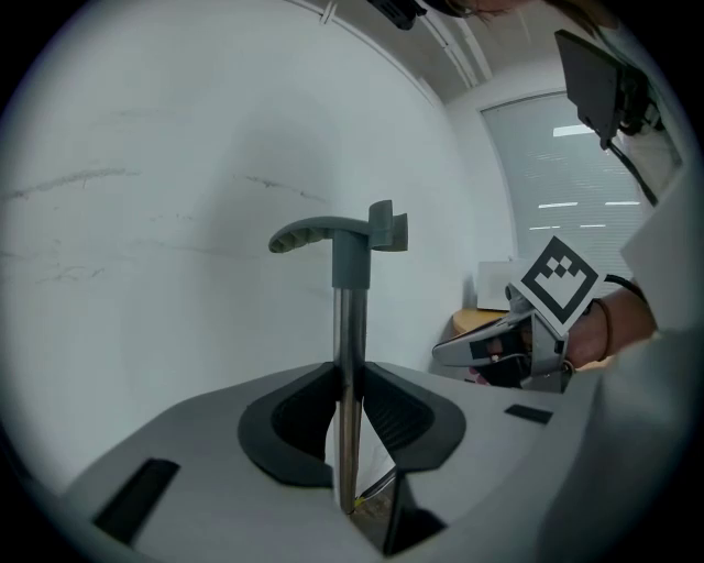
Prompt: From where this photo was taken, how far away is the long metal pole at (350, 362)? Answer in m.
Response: 0.093

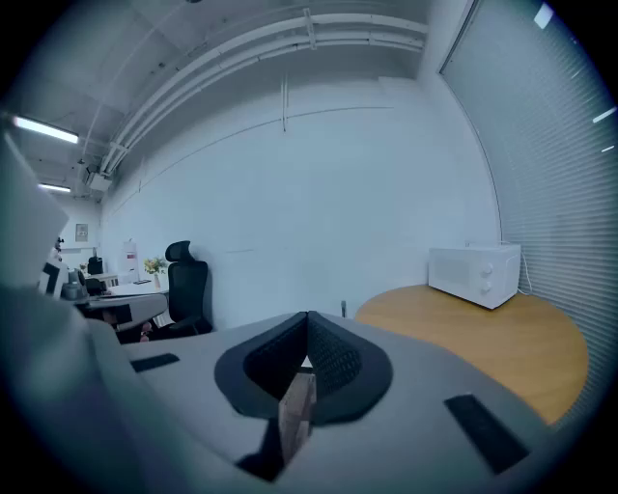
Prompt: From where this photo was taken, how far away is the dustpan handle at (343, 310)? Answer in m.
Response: 0.884

